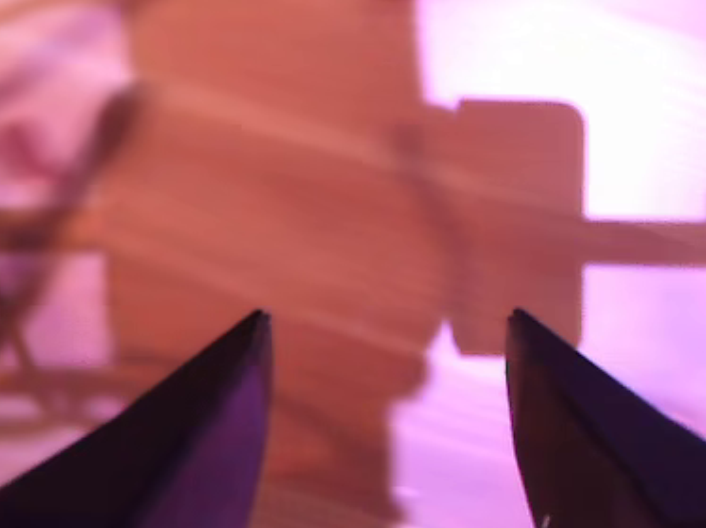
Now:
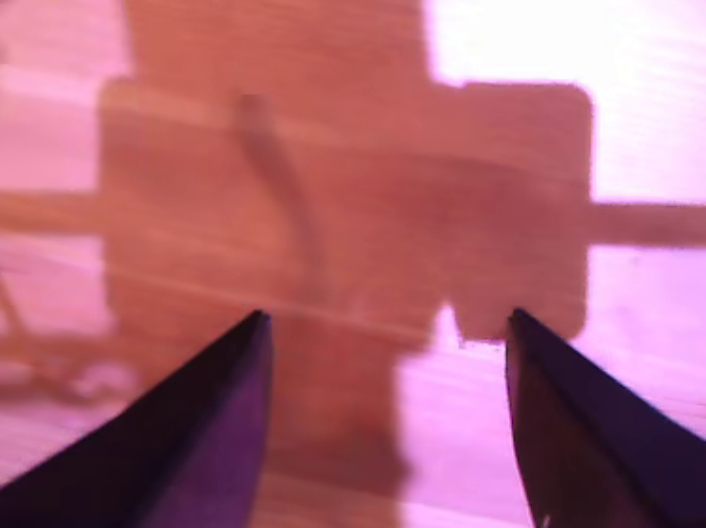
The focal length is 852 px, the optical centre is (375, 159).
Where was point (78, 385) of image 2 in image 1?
hidden
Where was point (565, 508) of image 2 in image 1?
on the gripper
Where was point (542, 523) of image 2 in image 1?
on the gripper
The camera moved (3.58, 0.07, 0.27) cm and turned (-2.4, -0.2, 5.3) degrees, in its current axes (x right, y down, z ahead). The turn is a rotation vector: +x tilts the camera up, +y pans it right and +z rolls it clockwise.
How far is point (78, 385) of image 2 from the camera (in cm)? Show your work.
Same point in image 1: hidden, so can't triangulate
Depth by eye ~ 22.6 cm
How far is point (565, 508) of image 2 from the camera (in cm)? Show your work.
Same point in image 1: it moves with the camera, so can't triangulate
Depth by eye ~ 10.3 cm
